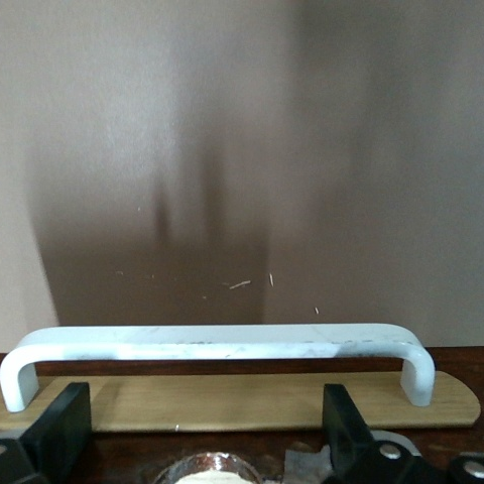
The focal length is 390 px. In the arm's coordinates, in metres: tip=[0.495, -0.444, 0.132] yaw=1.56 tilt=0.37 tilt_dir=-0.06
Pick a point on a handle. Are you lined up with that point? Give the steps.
Handle: at (219, 344)
Where the gripper would land: (206, 394)
Error right in the image ≈ 0.006 m
Error up in the image ≈ 0.028 m
Image right, in the arm's axes = (cos(yaw), sin(yaw)) = (cos(1.56), sin(1.56)) = (0.011, 1.000)
Image up, in the arm's axes = (-sin(yaw), cos(yaw)) = (-1.000, 0.011)
Move = error right * image right + error up * image up = 0.006 * (0.011, 1.000) + 0.028 * (-1.000, 0.011) = (-0.028, 0.006) m
Target = tip + move = (0.495, -0.444) + (-0.028, 0.006) = (0.467, -0.438) m
Distance to move = sqrt((-0.028)^2 + 0.006^2) = 0.029 m
Lined up (within 0.02 m)? 0.029 >= 0.02, so no
